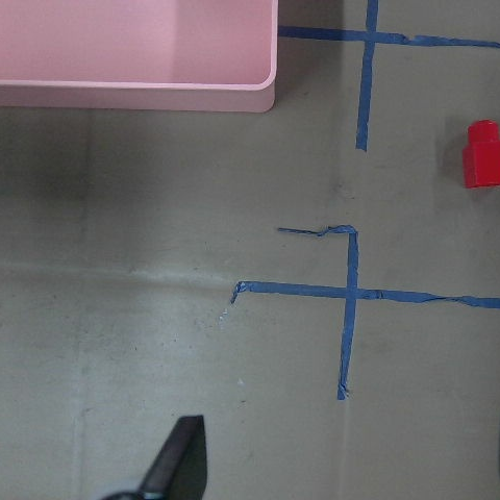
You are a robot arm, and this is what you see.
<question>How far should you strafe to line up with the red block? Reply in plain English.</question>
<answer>Measured left/right from the fingertips, the red block sits 5 inches to the right.</answer>
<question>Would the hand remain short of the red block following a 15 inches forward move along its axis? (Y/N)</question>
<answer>N</answer>
